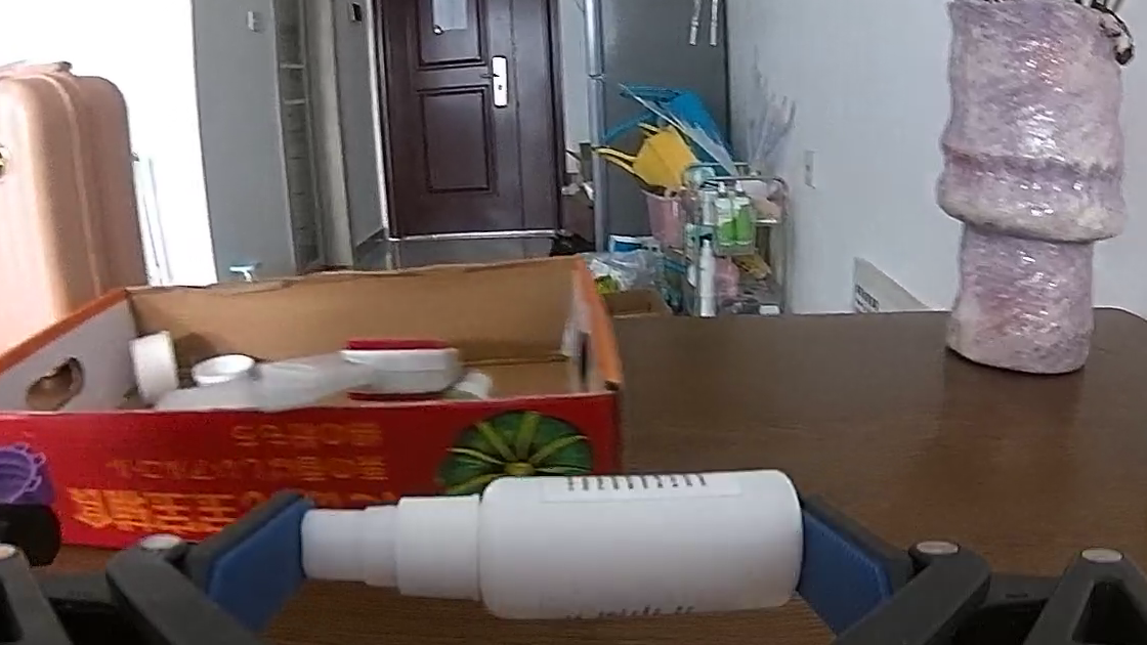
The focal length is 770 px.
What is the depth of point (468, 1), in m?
4.423
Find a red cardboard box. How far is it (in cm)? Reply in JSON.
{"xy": [129, 471], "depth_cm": 27.6}
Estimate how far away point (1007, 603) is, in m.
0.077
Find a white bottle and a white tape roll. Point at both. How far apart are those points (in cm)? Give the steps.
White bottle: at (630, 546), depth ≈ 12.3 cm
White tape roll: at (152, 351), depth ≈ 43.8 cm
Difference across the image ≈ 26.7 cm
Depth difference = 43.8 - 12.3 = 31.5 cm
Straight-line distance = √(difference across the image² + depth difference²) = √(26.7² + 31.5²) = 41.3 cm
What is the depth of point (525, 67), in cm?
452.4
